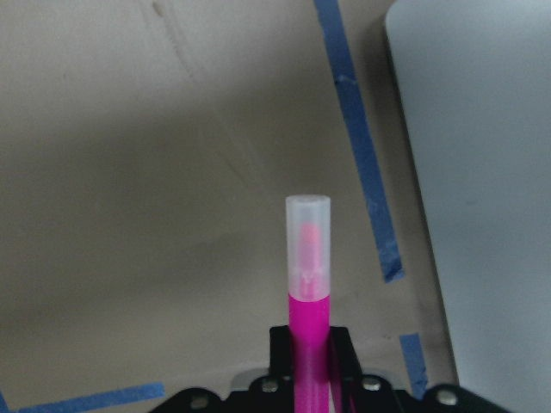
Prompt: the depth at the point at <310, 28>? Give it in cm.
Response: 18 cm

Prompt: Is the separation between the point at <292, 383> and the camera under 20 cm?
Response: Yes

Prompt: i need the depth for the point at <49, 314>
Give it in cm.
Response: 22 cm

Prompt: Depth of the point at <429, 348> from the viewer? Give it in cm.
Response: 21 cm

Prompt: Find the distance between the point at <373, 111> and the camera. Give it in cm.
Response: 19 cm

Prompt: In this image, is the point at <86, 64> over 10 cm away from the camera?
Response: Yes

Prompt: Depth estimate for the point at <45, 116>, please. Give it in cm.
Response: 20 cm

